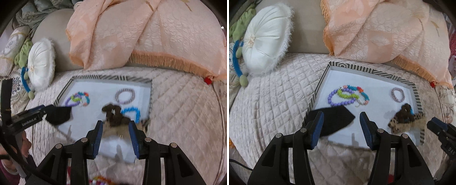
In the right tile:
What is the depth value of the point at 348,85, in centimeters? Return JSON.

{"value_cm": 25}

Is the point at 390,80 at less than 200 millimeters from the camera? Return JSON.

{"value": false}

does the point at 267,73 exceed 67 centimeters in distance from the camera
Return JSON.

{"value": false}

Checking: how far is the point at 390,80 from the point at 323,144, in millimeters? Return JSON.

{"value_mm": 287}

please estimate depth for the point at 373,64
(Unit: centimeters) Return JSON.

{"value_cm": 34}

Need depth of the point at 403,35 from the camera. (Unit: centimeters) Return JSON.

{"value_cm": 21}

